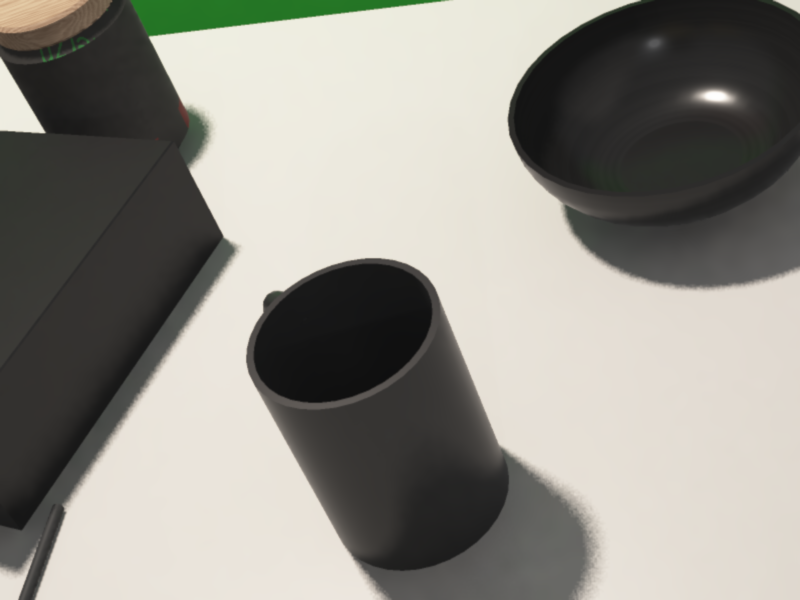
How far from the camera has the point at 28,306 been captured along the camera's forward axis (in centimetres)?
68.0

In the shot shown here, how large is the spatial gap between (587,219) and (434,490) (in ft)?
0.640

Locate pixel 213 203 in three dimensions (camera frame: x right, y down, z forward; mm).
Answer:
(-101, -52, 808)

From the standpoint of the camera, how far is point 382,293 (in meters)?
0.588

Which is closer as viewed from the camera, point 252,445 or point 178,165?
point 252,445

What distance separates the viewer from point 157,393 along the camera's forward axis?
714 millimetres

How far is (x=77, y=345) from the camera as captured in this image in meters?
0.695

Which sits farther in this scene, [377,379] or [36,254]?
[36,254]

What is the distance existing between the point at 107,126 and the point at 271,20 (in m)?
0.384

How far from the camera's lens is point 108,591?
0.635m

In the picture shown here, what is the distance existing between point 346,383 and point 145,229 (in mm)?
165

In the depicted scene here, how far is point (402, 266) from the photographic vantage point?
0.570 metres

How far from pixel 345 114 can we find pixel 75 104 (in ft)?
0.480

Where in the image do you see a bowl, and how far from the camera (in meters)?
(663,110), 0.740 meters

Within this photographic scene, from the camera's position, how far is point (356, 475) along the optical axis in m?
0.554

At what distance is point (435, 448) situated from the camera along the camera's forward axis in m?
0.555

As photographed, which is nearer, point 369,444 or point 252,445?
point 369,444

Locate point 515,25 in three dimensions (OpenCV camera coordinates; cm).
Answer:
(6.5, -15.4, 84.0)
